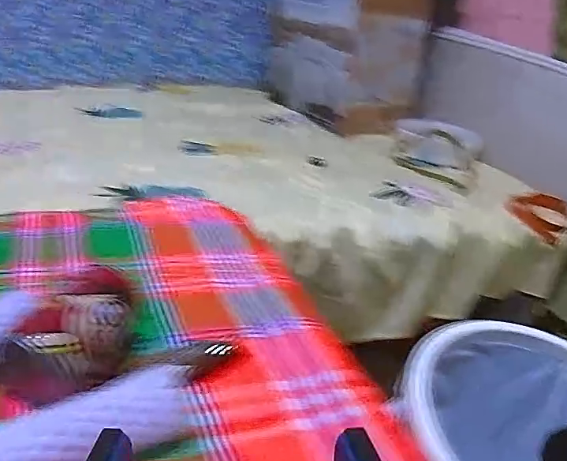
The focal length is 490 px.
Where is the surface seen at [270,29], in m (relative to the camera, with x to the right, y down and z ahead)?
(-0.029, -0.658, 1.490)

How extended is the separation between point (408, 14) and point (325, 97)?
353mm

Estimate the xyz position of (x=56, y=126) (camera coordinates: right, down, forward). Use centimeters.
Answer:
(-50.8, -25.4, 101.1)

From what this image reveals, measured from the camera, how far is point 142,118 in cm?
115.7

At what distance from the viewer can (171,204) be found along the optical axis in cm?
49.4

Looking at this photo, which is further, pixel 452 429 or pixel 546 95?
pixel 546 95

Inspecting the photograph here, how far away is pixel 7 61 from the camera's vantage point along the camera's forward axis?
1.179 metres

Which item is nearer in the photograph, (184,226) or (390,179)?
(184,226)

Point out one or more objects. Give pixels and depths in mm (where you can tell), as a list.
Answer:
- white trash bin (433, 391)
- white foam sleeve (78, 423): 183 mm
- plaid-covered desk (275, 391): 270 mm
- round tin (94, 320): 238 mm

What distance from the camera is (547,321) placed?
3.542 feet

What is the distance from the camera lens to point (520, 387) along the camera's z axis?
14.97 inches

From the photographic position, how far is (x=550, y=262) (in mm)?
921

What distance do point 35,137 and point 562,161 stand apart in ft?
4.038

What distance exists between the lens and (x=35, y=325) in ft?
0.703

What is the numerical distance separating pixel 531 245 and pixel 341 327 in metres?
0.454

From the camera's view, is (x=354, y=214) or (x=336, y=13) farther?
(x=336, y=13)

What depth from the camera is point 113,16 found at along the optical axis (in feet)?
4.220

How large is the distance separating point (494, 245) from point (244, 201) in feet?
1.528
